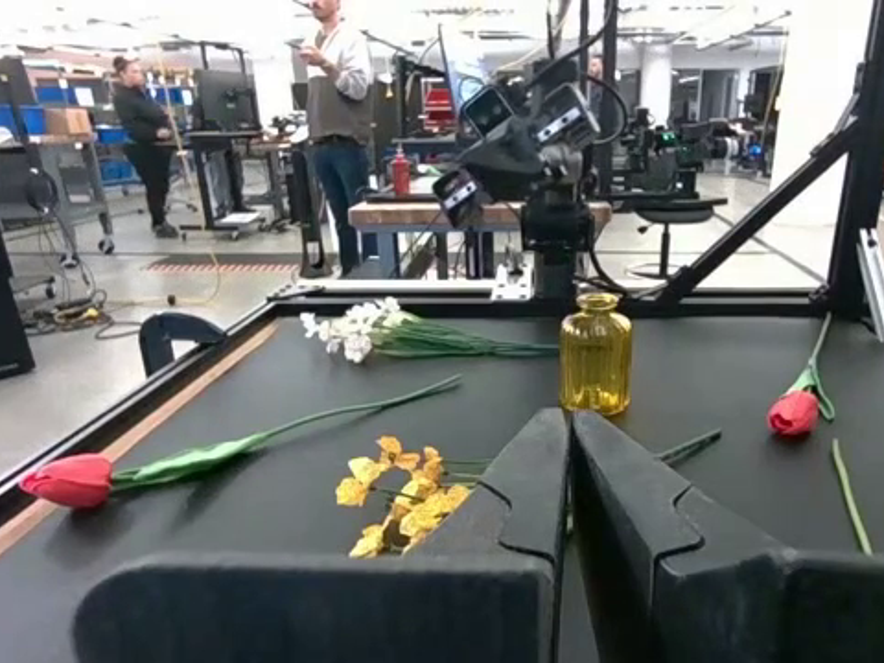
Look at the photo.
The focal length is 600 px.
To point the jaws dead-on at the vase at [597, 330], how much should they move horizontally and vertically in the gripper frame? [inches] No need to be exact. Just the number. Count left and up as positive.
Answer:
(-2, -4)
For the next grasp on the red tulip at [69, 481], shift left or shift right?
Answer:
left
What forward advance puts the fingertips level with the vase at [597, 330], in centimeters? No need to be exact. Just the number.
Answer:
38
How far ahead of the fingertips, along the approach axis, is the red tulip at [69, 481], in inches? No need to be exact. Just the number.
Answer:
9
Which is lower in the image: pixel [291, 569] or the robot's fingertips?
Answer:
pixel [291, 569]
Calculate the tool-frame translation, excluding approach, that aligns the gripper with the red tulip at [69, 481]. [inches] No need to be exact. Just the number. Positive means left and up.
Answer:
(12, -7)
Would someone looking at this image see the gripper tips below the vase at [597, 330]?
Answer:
yes
